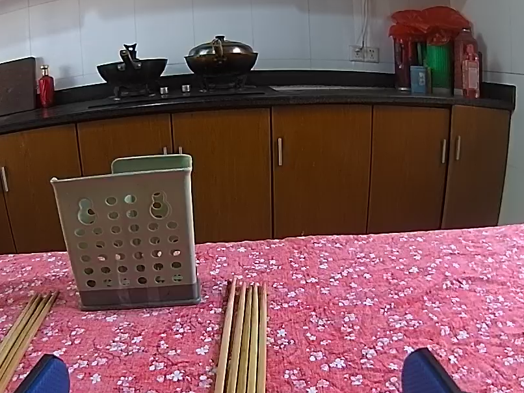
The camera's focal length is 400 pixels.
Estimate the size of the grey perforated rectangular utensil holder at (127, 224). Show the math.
Real size ~ 15.7 cm
Edges: (121, 158), (130, 307)
Size in pixels = sqrt((130 - 121)**2 + (307 - 158)**2) = 149 px
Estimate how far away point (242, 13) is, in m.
1.842
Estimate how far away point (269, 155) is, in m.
1.558
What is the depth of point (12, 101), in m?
1.832
